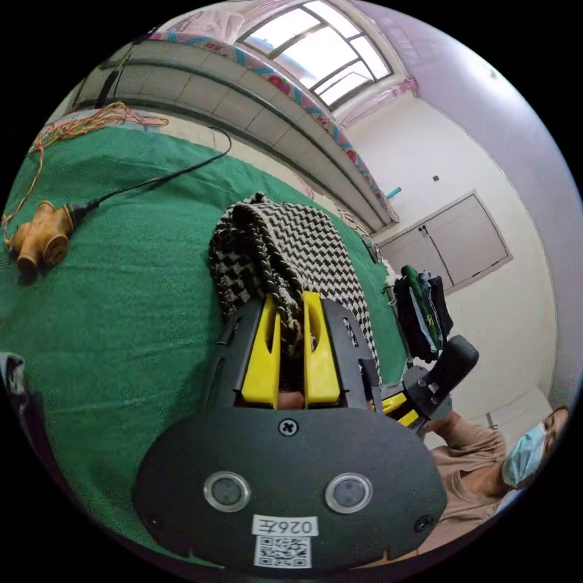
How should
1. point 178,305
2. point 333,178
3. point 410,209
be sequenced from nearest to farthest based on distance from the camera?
point 178,305
point 333,178
point 410,209

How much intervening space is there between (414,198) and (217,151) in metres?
2.76

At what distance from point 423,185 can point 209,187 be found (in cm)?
294.9

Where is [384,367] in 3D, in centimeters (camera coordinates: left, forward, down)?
(-28.1, 46.2, 21.9)

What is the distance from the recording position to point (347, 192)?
1.43 m

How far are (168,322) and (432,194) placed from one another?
9.974 ft

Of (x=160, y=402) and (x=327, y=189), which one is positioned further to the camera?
(x=327, y=189)

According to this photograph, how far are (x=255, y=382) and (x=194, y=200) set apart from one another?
0.29 meters

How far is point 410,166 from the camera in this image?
180.6cm

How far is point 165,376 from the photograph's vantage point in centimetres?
12.1

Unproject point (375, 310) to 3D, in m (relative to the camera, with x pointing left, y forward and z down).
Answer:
(-0.307, 0.597, 0.050)

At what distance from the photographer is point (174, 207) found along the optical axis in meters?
0.20

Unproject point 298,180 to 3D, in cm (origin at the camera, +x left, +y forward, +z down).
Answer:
(-2.0, 61.6, -48.5)

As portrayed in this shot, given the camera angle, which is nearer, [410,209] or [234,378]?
[234,378]

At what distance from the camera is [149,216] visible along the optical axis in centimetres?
16.0

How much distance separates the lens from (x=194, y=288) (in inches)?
6.93

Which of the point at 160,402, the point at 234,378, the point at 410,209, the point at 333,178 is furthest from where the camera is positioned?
the point at 410,209

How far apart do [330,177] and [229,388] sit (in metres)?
1.58

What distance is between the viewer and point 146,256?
145 mm

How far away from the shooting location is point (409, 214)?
78.24 inches

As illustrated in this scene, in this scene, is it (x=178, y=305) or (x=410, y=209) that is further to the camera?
(x=410, y=209)

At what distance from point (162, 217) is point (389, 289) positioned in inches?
38.90

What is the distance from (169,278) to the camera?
158 mm
